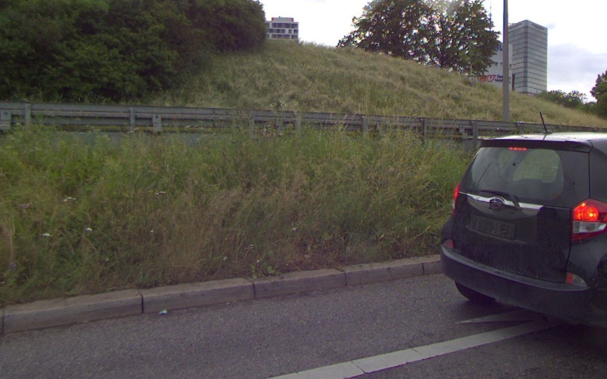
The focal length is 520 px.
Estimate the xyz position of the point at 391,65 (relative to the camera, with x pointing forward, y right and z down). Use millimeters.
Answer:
(38587, 6640, -8967)

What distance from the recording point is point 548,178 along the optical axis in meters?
3.83

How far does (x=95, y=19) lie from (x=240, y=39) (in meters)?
12.6

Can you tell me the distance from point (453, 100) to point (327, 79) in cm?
961

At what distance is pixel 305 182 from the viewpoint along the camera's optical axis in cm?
698

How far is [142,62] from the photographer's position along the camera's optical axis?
23.3 metres

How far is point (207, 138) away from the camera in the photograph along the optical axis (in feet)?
25.2

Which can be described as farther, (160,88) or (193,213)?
(160,88)

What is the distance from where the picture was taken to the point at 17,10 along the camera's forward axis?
2126 cm

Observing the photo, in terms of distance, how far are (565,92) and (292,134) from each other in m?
72.4

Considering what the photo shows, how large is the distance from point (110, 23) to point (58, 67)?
3.48 meters

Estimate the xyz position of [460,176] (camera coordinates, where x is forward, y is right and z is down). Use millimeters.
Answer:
(4313, 1312, -104)

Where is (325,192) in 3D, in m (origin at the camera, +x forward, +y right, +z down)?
(6.81, 0.28, 0.03)

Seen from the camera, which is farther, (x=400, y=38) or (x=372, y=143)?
(x=400, y=38)

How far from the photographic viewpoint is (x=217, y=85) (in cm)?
2656

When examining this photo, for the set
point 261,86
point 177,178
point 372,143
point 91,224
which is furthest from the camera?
point 261,86

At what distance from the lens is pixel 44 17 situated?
806 inches

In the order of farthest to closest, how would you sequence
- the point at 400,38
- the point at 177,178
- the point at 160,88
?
the point at 400,38, the point at 160,88, the point at 177,178

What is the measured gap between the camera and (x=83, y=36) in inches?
859

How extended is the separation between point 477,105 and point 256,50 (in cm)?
1521

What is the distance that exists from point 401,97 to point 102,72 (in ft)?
52.0

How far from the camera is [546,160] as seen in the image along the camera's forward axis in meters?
3.99
